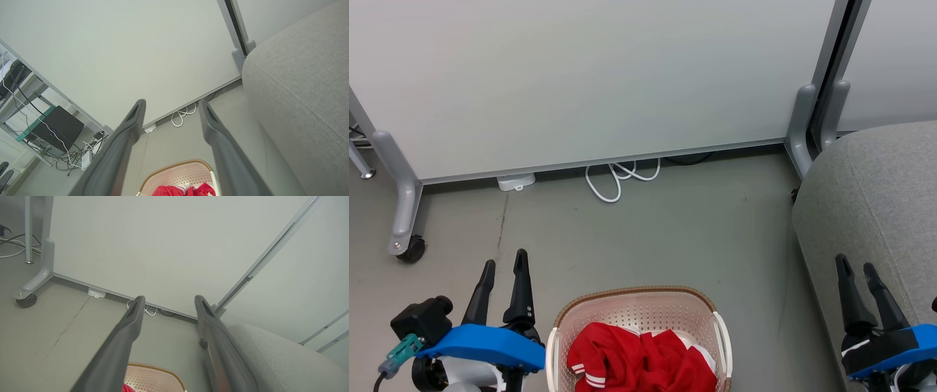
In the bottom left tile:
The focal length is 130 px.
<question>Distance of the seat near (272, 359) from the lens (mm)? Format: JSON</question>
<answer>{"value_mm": 471}</answer>
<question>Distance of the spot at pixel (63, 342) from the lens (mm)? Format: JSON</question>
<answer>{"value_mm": 503}</answer>
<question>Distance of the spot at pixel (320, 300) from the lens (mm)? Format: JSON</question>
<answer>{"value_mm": 965}</answer>
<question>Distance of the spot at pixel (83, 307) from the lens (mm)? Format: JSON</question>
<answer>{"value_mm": 669}</answer>
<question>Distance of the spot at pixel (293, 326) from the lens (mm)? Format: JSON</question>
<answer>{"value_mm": 1131}</answer>
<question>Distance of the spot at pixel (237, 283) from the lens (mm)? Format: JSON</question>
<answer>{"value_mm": 820}</answer>
